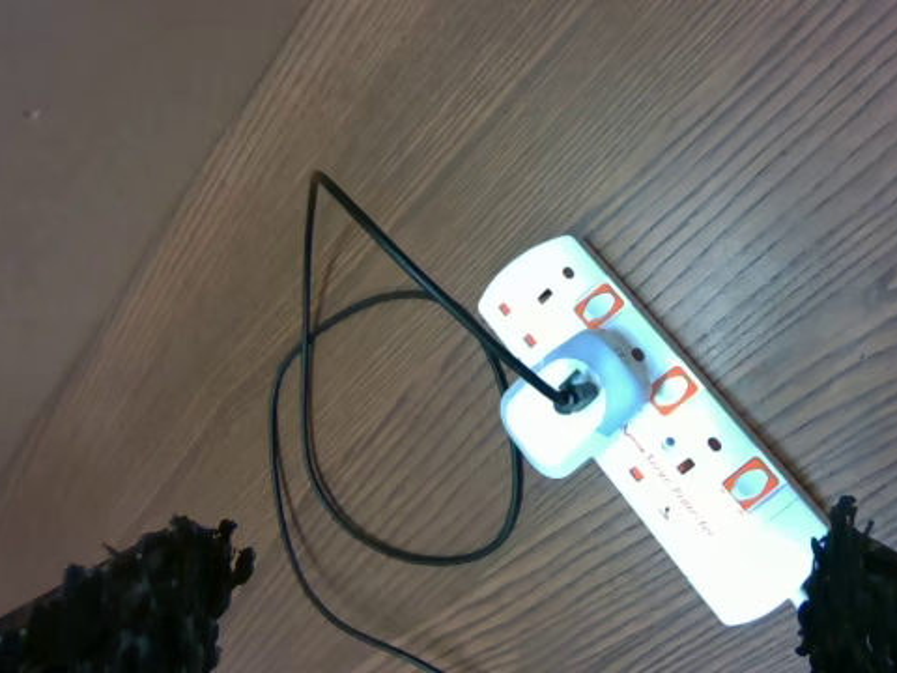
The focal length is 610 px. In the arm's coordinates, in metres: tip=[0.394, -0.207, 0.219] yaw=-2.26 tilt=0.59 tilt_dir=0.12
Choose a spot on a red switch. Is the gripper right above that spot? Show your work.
Red switch: at (671, 393)
Going straight down, the gripper lands at: (727, 389)
Offset right in the picture ≈ -0.023 m
Offset up in the picture ≈ -0.001 m
Picture right, in the arm's axes = (cos(yaw), sin(yaw)) = (cos(-2.26), sin(-2.26)) = (-0.636, -0.772)
Picture up, in the arm's axes = (-sin(yaw), cos(yaw)) = (0.772, -0.636)
Move = offset right × picture right + offset up × picture up = -0.023 × (-0.636, -0.772) + (-0.001) × (0.772, -0.636) = (0.014, 0.018) m
New position = tip + move = (0.394, -0.207) + (0.014, 0.018) = (0.408, -0.189) m
Length of the move = √(0.014² + 0.018²) = 0.023 m
Lined up (within 0.02 m)? 0.023 ≥ 0.02, so no
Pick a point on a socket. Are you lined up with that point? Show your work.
Socket: at (681, 468)
Going straight down, the gripper lands at: (727, 389)
Offset right in the picture ≈ -0.016 m
Offset up in the picture ≈ -0.035 m
Picture right, in the arm's axes = (cos(yaw), sin(yaw)) = (cos(-2.26), sin(-2.26)) = (-0.636, -0.772)
Picture up, in the arm's axes = (-sin(yaw), cos(yaw)) = (0.772, -0.636)
Move = offset right × picture right + offset up × picture up = -0.016 × (-0.636, -0.772) + (-0.035) × (0.772, -0.636) = (-0.017, 0.035) m
New position = tip + move = (0.394, -0.207) + (-0.017, 0.035) = (0.377, -0.172) m
Length of the move = √((-0.017)² + 0.035²) = 0.039 m
Lined up (within 0.02 m)? 0.039 ≥ 0.02, so no
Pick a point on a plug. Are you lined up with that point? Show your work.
Plug: at (559, 408)
Going straight down, the gripper lands at: (727, 389)
Offset right in the picture ≈ -0.056 m
Offset up in the picture ≈ -0.002 m
Picture right, in the arm's axes = (cos(yaw), sin(yaw)) = (cos(-2.26), sin(-2.26)) = (-0.636, -0.772)
Picture up, in the arm's axes = (-sin(yaw), cos(yaw)) = (0.772, -0.636)
Move = offset right × picture right + offset up × picture up = -0.056 × (-0.636, -0.772) + (-0.002) × (0.772, -0.636) = (0.034, 0.045) m
New position = tip + move = (0.394, -0.207) + (0.034, 0.045) = (0.428, -0.162) m
Length of the move = √(0.034² + 0.045²) = 0.056 m
Lined up (within 0.02 m)? 0.056 ≥ 0.02, so no
